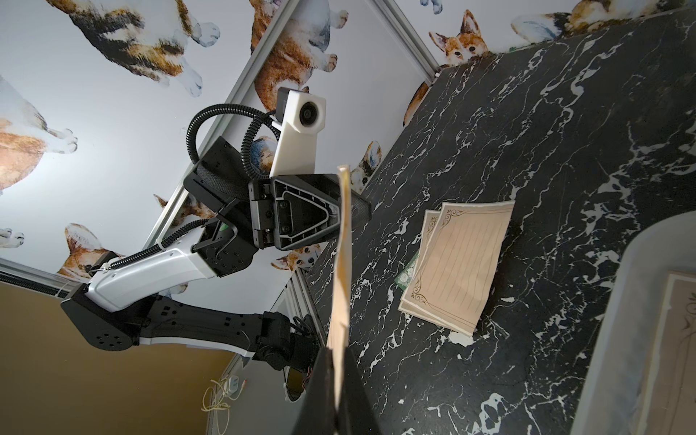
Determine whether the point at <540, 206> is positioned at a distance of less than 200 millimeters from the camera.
no
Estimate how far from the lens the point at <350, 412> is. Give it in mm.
62
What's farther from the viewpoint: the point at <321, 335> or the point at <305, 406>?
point at <321, 335>
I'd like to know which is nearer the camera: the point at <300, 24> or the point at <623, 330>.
point at <623, 330>
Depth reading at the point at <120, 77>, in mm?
538
